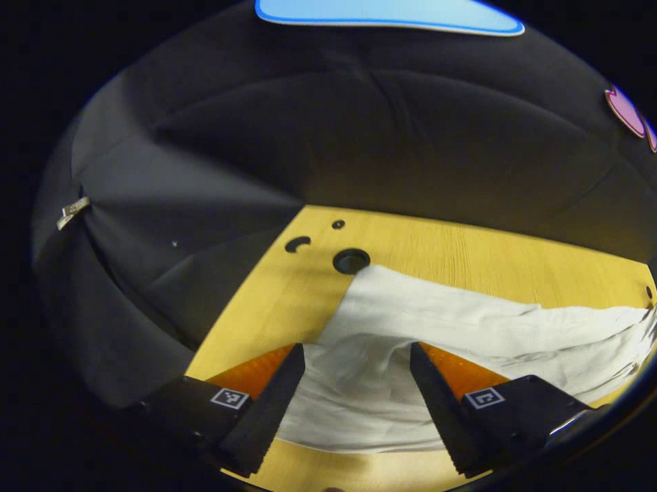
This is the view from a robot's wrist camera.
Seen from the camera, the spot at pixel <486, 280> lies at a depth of 9.7 in.
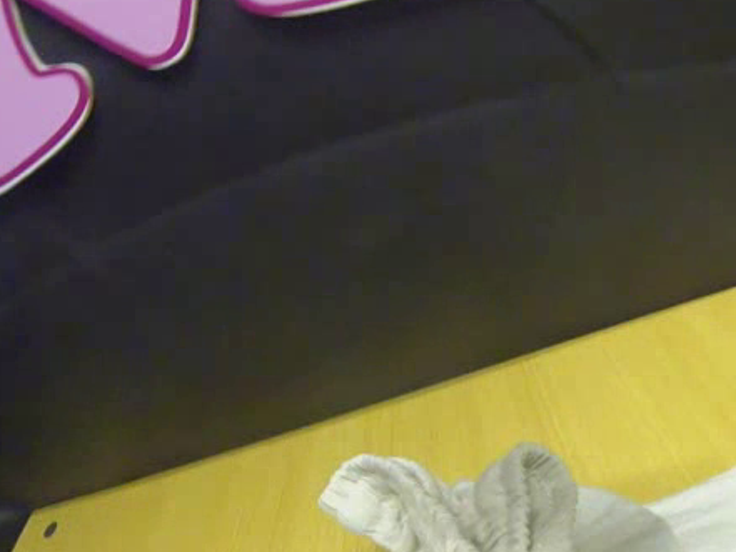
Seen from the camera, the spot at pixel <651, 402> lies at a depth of 12.5 in.
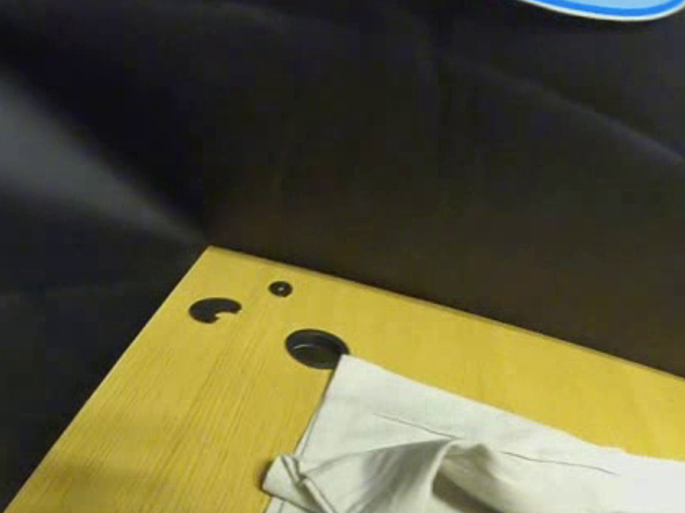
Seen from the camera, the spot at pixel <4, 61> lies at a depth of 14.2 in.
